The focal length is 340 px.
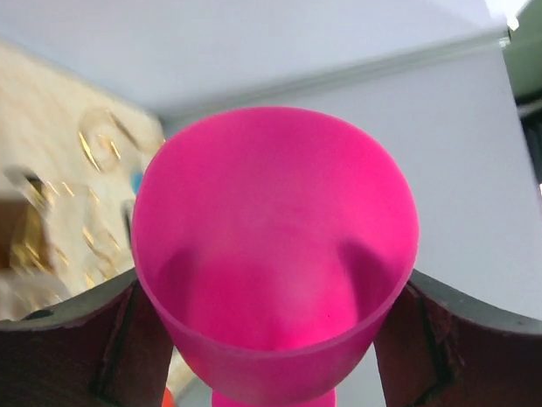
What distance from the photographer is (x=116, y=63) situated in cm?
68.8

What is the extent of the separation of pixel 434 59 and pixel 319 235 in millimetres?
910

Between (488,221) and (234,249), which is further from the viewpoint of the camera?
(488,221)

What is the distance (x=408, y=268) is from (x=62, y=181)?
63.5cm

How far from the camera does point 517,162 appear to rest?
2.701 feet

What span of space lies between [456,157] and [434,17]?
0.330 metres

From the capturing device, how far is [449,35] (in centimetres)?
81.0

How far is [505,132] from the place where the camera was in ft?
2.723

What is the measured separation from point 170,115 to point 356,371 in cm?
88.3

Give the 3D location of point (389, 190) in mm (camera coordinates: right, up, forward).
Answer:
(37, 4, 107)

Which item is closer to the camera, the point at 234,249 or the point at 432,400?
the point at 432,400

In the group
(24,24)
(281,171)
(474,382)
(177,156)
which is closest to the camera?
(474,382)

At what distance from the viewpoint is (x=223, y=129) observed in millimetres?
116

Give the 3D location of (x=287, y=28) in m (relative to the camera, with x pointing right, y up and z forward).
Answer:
(0.032, 0.346, 0.674)

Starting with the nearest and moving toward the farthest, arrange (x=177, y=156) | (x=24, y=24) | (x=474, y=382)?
(x=474, y=382) → (x=177, y=156) → (x=24, y=24)

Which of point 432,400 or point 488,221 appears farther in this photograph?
point 488,221

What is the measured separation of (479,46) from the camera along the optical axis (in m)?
0.840

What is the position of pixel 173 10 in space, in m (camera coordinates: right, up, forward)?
(-0.162, 0.320, 0.564)

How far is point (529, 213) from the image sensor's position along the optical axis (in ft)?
2.675

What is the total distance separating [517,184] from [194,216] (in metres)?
0.942

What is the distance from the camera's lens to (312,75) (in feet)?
2.963

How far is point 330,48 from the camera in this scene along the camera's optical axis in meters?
0.787

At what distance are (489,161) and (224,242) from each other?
904 millimetres
